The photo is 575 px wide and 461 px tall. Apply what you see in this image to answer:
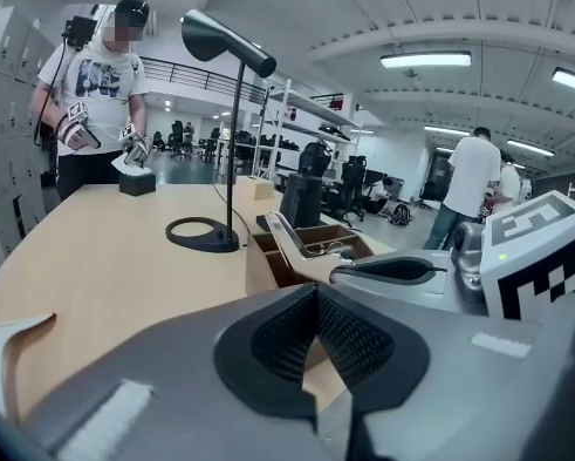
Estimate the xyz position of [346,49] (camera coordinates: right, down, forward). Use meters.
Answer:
(1.368, -4.690, 3.009)

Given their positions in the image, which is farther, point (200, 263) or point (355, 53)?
point (355, 53)

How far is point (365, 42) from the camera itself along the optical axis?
253.2cm

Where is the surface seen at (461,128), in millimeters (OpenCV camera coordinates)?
(8827, -4984, 5402)

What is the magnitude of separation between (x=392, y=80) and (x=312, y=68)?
3001mm

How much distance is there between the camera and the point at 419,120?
6462 mm

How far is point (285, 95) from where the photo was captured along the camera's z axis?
11.309 feet

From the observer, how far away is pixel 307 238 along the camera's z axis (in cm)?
54.8

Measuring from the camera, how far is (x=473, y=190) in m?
1.789

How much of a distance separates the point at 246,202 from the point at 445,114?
9543 millimetres

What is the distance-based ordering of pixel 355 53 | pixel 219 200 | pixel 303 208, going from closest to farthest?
pixel 303 208
pixel 219 200
pixel 355 53

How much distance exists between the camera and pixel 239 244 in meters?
0.797

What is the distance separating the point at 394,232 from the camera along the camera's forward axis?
5433mm

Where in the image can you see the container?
(268, 262)

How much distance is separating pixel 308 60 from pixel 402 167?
7056 mm

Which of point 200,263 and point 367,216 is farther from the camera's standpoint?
point 367,216

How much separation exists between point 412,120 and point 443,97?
3.221 metres

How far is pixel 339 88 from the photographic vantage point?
5.426 m
